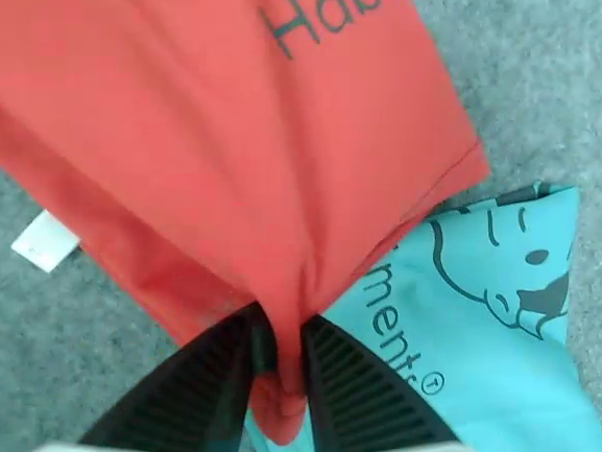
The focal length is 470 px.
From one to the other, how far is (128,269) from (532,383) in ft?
0.62

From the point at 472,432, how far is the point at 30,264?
0.20m

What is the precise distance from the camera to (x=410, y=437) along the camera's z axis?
8.0cm

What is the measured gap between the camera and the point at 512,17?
0.631ft

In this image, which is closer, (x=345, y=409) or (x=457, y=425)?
(x=345, y=409)

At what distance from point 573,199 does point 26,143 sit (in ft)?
0.70

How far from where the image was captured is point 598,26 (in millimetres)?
207

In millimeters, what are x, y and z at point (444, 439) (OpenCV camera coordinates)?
(24, 36, 79)

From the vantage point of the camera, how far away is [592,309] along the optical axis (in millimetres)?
257

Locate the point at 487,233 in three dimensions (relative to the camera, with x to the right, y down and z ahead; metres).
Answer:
(0.079, 0.003, 0.197)

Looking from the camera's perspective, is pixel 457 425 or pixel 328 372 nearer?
pixel 328 372

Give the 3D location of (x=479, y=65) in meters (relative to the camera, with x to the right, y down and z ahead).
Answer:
(0.074, -0.067, 0.194)

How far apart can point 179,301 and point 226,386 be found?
65 mm

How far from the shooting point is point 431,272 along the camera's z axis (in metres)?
0.20

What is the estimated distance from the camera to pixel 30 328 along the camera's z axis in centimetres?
17.2

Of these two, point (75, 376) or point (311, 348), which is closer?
point (311, 348)

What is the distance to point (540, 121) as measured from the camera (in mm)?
212

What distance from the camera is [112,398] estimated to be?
19.0 centimetres

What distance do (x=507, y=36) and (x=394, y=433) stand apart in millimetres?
175

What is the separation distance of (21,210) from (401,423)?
14.0 centimetres

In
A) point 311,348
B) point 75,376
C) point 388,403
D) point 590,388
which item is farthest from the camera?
point 590,388

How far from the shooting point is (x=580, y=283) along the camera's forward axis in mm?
248

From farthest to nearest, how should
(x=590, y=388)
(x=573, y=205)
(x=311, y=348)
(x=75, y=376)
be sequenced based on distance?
(x=590, y=388), (x=573, y=205), (x=75, y=376), (x=311, y=348)
